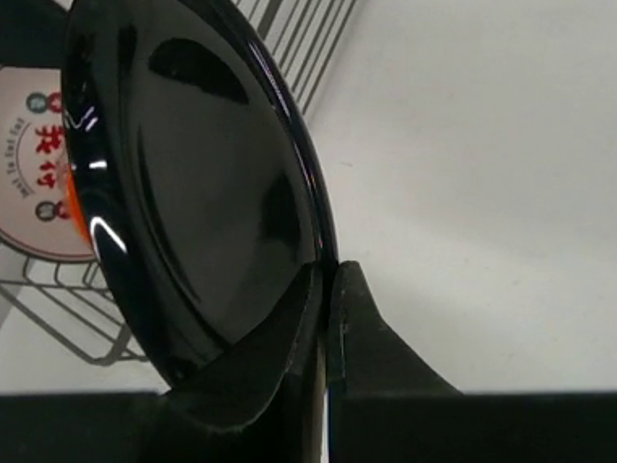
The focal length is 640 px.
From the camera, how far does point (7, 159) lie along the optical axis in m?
0.554

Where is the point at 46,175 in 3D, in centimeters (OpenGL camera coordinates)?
(-22.8, 5.0, -57.2)

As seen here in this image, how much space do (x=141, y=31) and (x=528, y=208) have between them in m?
0.294

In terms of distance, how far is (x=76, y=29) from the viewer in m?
0.190

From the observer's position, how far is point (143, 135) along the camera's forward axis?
0.190m

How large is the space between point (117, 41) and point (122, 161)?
0.122 ft

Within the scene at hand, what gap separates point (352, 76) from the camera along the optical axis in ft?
1.766

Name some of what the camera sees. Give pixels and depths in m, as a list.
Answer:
- plate [183,174]: 0.187 m

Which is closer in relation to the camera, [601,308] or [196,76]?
[196,76]

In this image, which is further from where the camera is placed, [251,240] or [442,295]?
[442,295]

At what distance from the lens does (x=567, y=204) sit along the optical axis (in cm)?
38.2

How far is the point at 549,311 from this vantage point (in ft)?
1.213

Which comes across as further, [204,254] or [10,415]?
[204,254]

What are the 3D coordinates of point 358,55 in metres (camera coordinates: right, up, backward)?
(0.043, 0.151, -0.540)

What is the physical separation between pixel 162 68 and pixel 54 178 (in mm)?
440

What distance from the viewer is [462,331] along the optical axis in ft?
1.320

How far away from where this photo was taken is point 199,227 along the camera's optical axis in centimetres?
19.3
